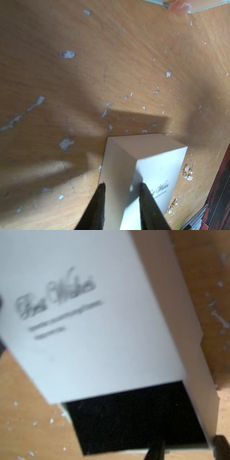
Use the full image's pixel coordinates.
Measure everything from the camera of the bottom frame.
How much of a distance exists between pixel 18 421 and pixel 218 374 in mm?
199

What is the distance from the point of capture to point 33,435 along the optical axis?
23.4cm

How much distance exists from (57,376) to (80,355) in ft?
0.060

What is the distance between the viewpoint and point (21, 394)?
0.672 feet

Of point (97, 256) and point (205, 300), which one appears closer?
point (97, 256)

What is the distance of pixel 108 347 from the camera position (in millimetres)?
79

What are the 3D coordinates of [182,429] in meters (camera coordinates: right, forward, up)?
(0.030, 0.088, -0.036)

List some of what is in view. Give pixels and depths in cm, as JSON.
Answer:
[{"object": "jewelry box", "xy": [67, 279], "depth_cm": 7.4}, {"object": "drawer", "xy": [135, 419], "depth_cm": 9.8}]

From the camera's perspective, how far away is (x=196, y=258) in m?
0.081

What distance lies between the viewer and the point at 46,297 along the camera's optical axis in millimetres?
82

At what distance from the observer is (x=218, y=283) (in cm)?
8.1

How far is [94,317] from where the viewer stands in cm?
7.6

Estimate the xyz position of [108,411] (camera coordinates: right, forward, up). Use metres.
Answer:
(-0.002, 0.103, -0.029)

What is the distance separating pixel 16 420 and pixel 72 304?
0.617ft

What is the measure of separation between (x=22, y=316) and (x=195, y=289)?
0.235ft

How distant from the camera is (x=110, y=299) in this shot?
0.069 metres

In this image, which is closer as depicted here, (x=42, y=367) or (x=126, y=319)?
(x=126, y=319)
